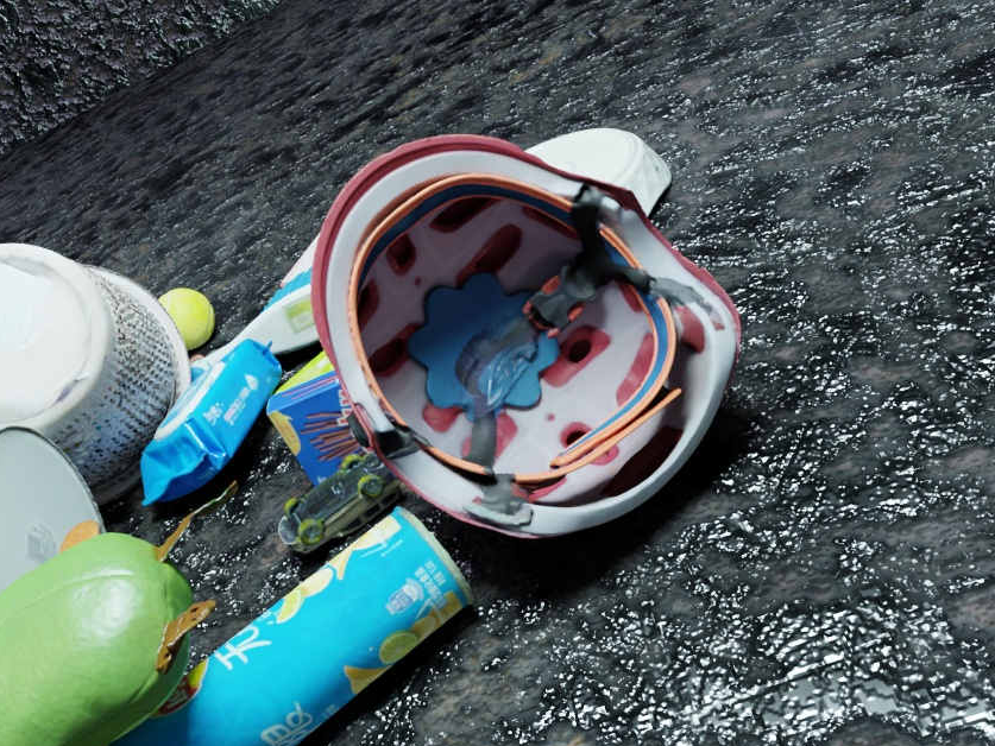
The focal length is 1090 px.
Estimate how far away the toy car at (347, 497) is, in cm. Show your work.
Endpoints: (284, 543), (387, 468)
Physical size ≈ 8.8 cm
Size in the image = √((387 − 284)² + (543 − 468)²) = 127 px
Depth = focal length × physical size ÷ size in the image = 1090 × 8.8 ÷ 127 = 75.5 cm
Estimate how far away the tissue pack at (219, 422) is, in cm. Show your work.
Endpoints: (261, 342), (147, 504)
Physical size ≈ 16.5 cm
Size in the image = √((261 − 147)² + (504 − 342)²) = 198 px
Depth = focal length × physical size ÷ size in the image = 1090 × 16.5 ÷ 198 = 90.8 cm
